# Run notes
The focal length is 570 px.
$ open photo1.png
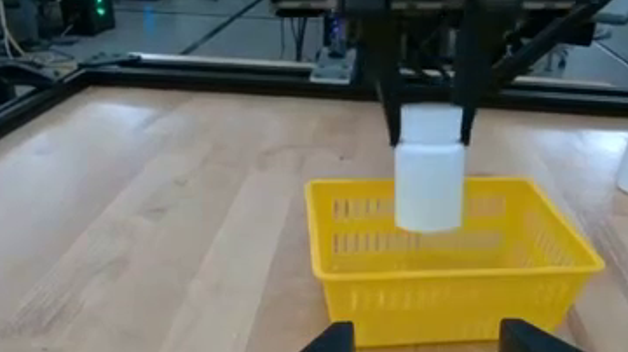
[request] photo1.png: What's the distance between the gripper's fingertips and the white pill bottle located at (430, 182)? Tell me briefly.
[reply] Around 0.221 m, I'd say.
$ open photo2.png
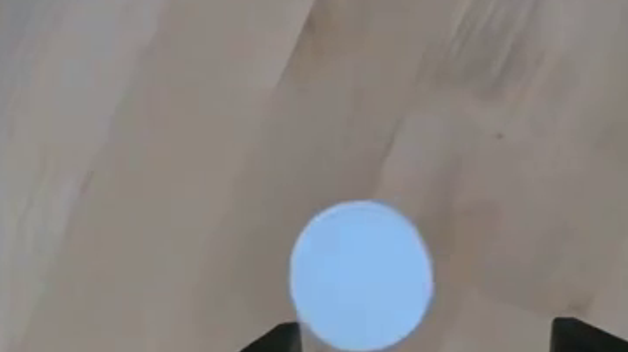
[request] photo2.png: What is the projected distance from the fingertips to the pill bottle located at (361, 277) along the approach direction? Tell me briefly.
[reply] Roughly 0.028 m.
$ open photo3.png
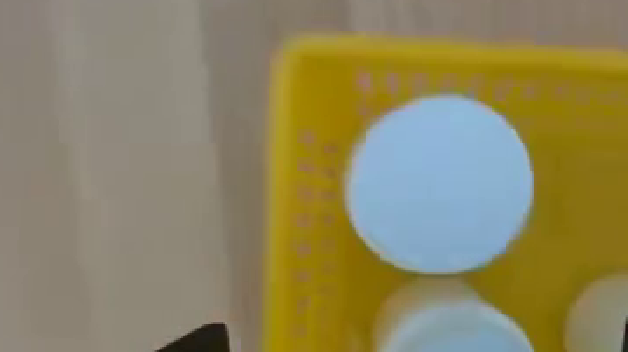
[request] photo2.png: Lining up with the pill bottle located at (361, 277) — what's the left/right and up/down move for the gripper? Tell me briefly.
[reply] It needs 0.012 m left and 0.000 m up.
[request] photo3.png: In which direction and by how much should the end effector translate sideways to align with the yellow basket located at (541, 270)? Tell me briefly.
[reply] 0.046 m right or so.
